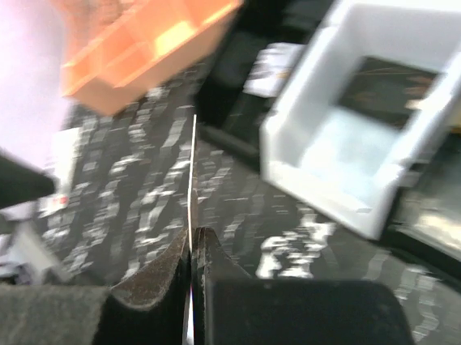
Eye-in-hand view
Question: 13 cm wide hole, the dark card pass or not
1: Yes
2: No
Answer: 1

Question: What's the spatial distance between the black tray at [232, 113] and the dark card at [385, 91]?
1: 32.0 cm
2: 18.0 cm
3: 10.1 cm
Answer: 2

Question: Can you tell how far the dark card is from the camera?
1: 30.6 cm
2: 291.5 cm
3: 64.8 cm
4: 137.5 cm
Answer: 1

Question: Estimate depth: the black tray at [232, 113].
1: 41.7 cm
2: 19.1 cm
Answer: 1

